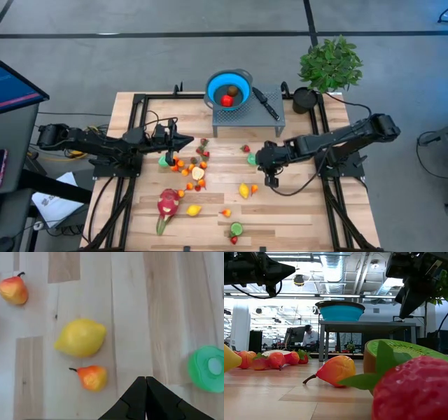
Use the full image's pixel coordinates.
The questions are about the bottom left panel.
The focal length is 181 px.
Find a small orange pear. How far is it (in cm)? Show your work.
Position in the image: (92, 377)
Opposite edges: (88, 366), (88, 389)
Apparent size = 389 - 366 = 23 px
True size ≈ 2.5 cm
Depth = focal length * true size / apparent size = 181 * 2.5 / 23 = 19.7 cm
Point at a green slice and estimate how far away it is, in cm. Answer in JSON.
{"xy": [212, 367], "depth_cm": 18.6}
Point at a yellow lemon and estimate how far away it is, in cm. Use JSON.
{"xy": [81, 338], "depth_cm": 19.4}
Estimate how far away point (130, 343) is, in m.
0.22
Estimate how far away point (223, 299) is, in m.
0.22
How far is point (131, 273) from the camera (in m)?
0.24
